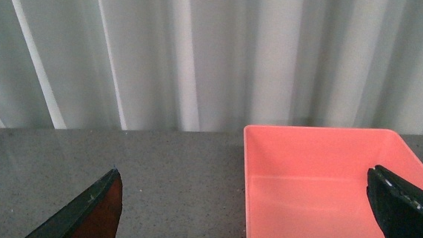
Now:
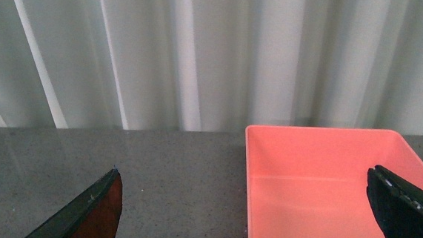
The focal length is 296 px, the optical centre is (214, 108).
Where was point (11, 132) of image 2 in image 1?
[9, 133]
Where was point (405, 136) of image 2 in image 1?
[403, 136]
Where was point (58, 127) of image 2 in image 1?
[56, 127]
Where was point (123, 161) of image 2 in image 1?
[121, 161]
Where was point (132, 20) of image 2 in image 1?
[131, 20]
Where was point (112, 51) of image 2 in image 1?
[111, 51]
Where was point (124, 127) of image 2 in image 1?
[123, 128]
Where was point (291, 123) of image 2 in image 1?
[290, 123]
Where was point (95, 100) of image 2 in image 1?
[93, 101]
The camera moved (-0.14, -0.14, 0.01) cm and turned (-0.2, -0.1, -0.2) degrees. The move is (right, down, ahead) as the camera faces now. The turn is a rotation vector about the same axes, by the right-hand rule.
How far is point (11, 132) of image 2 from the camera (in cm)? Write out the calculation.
Same point in image 1: (9, 133)
Lens distortion: small
With the camera's turn undone = (9, 133) rotated by (0.2, 0.1, 0.2) degrees = (10, 131)
Parallax in x = 10 - 11 = -1 px, too small to triangulate
Estimated depth ≈ 66.4 cm
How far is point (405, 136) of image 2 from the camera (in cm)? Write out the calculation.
Same point in image 1: (403, 136)
Lens distortion: small
With the camera's turn undone = (403, 136) rotated by (0.2, 0.1, 0.2) degrees = (404, 136)
Parallax in x = 404 - 405 = -1 px, too small to triangulate
Estimated depth ≈ 62.7 cm
